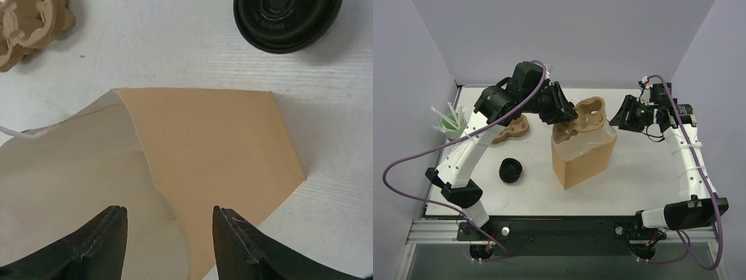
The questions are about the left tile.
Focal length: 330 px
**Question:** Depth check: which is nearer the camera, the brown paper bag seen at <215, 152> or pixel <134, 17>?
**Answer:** The brown paper bag seen at <215, 152>

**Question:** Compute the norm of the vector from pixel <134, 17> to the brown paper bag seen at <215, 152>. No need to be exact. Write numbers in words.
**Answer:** Thirty-three centimetres

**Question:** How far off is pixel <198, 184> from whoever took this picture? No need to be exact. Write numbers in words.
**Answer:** Nineteen centimetres

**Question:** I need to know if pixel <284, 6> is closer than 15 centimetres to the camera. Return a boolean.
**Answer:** False

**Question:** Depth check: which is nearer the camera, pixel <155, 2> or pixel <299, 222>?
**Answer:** Pixel <299, 222>

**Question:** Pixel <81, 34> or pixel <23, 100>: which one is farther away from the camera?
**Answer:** Pixel <23, 100>

